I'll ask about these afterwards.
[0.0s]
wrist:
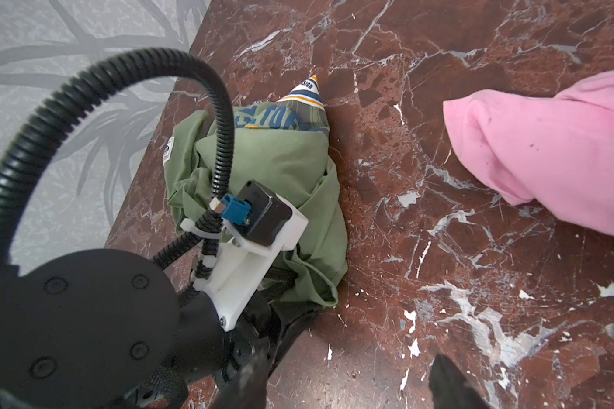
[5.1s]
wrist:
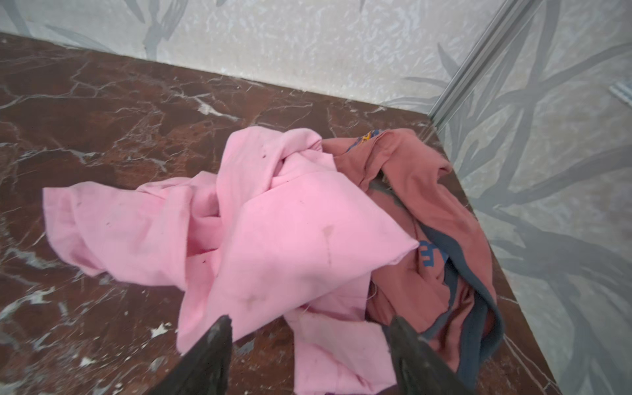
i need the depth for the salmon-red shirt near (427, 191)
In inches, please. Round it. About 9 inches.
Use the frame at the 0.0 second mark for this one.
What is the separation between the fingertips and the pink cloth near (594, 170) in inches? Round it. Looks like 8 inches.
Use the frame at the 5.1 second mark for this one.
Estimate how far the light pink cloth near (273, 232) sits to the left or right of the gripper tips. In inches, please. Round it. Just about 1 inch to the left.
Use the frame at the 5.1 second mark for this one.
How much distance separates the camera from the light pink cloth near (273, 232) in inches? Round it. Its depth is about 7 inches.
